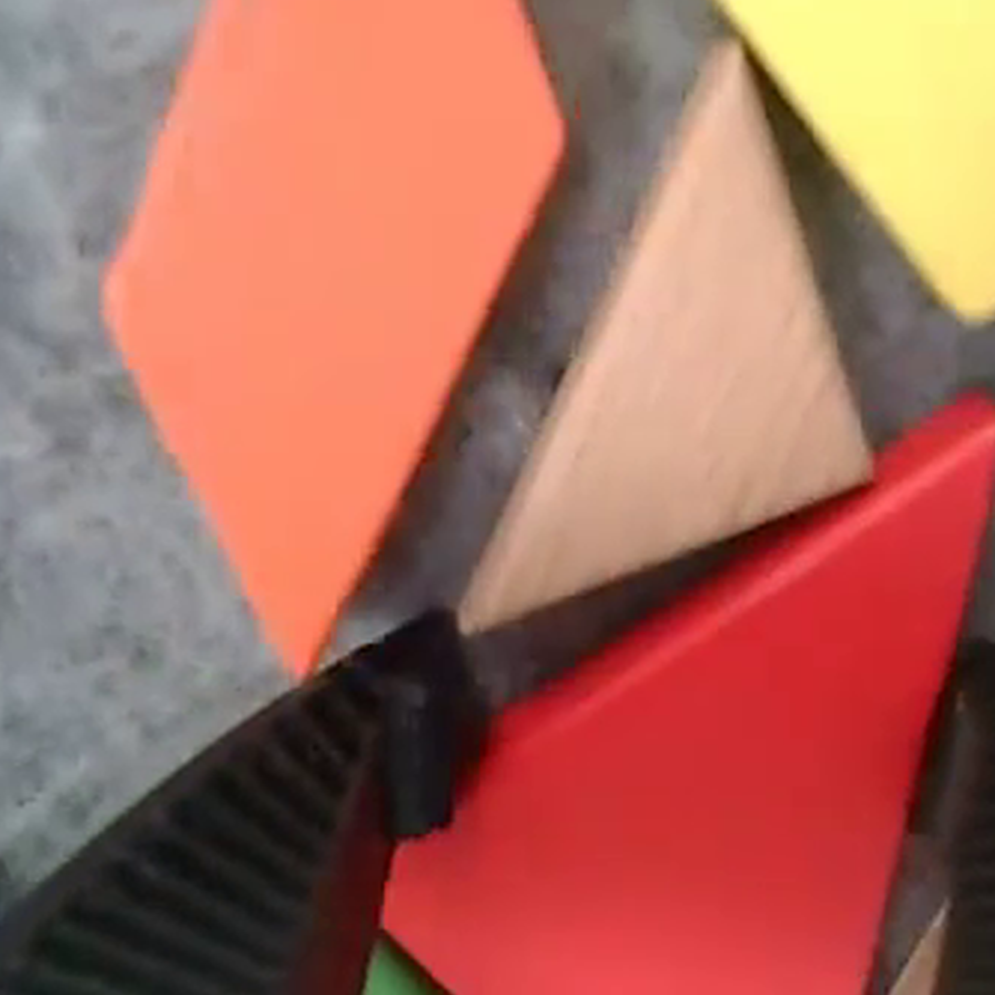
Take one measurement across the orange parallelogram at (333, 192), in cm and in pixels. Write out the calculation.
Actual size ≈ 2.6 cm
Edge pixels: (163, 127), (510, 260)
Apparent size = √((510 - 163)² + (260 - 127)²) = 372 px
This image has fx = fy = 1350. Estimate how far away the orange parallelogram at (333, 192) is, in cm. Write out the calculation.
Distance from the camera = focal length × actual size / apparent size = 1350 × 2.6 / 372 = 9.4 cm
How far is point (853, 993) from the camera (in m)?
0.126
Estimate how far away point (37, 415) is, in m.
0.114
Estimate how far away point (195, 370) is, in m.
0.102
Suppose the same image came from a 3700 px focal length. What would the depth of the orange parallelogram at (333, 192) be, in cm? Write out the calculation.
Distance from the camera = focal length × actual size / apparent size = 3700 × 2.6 / 372 = 25.9 cm
